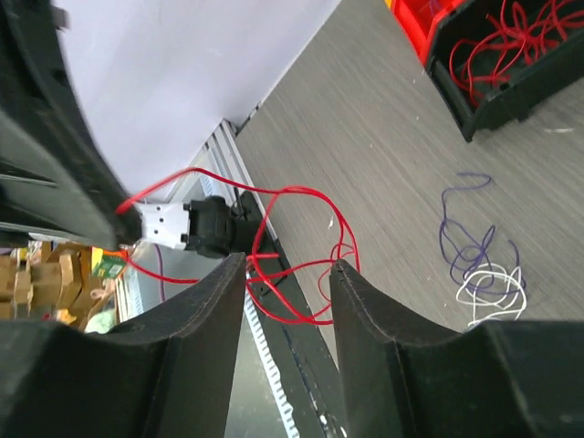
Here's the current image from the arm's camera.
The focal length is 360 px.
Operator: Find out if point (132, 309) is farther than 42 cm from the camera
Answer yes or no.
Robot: Yes.
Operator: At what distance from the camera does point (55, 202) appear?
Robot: About 15.2 cm from the camera.
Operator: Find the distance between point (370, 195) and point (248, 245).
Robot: approx 22.1 cm
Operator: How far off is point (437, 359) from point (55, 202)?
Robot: My estimate is 16.4 cm.
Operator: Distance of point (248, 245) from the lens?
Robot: Depth: 59.5 cm.
